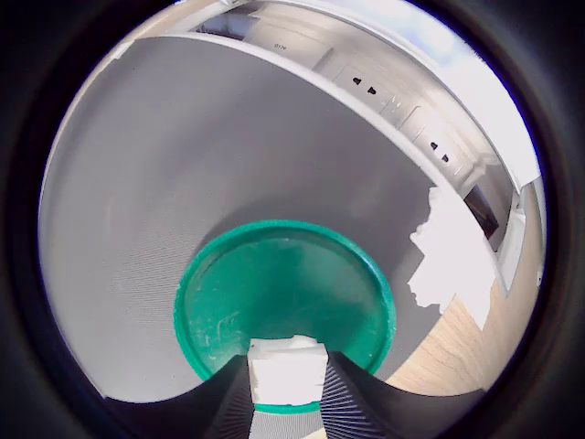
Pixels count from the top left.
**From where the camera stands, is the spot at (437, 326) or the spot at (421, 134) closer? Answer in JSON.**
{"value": "spot at (437, 326)"}

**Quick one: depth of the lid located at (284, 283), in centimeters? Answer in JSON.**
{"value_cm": 8.8}

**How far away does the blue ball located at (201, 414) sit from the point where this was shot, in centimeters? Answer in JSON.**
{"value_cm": null}

